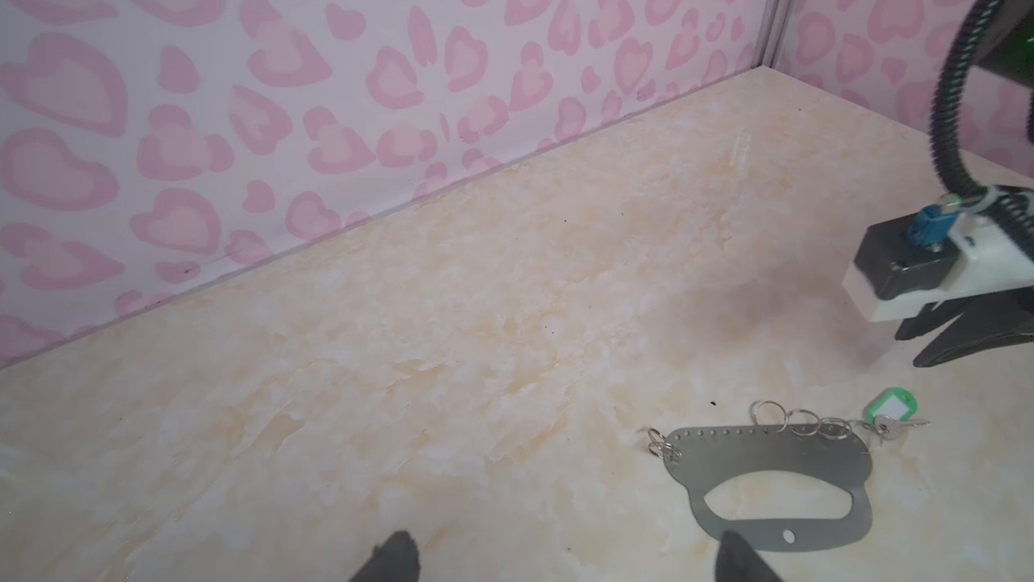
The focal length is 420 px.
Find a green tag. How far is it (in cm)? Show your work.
Pixel: (896, 404)
Opposite edges: (865, 406), (916, 402)
Size in the image = √((916 - 865)² + (406 - 402)²) = 51 px
Real size ≈ 4.0 cm
Depth = focal length × real size / size in the image = 420 × 4.0 / 51 = 32.9 cm
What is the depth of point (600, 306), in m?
0.417
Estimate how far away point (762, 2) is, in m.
0.700
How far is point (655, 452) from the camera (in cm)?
32.5
